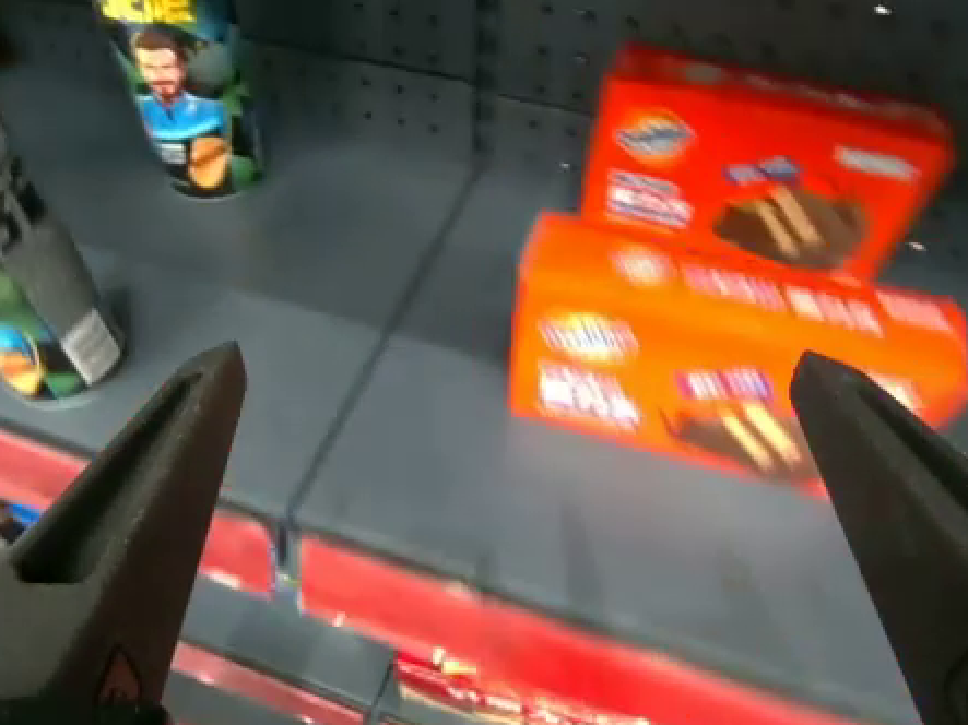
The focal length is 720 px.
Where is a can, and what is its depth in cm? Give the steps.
Location: (173, 33)
Edges: (136, 103), (240, 78)
Size in the image = sqrt((240 - 136)**2 + (103 - 78)**2) = 107 px
True size ~ 6.0 cm
Depth = focal length * true size / size in the image = 720 * 6.0 / 107 = 40.4 cm
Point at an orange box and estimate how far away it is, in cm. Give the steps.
Location: (778, 171)
Edges: (596, 132), (925, 203)
Size in the image = sqrt((925 - 596)**2 + (203 - 132)**2) = 337 px
True size ~ 16.3 cm
Depth = focal length * true size / size in the image = 720 * 16.3 / 337 = 34.8 cm
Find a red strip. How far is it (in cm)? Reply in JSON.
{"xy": [717, 717], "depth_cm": 29.8}
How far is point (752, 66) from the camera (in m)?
0.356
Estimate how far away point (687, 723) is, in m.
0.307
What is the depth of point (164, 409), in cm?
9.9
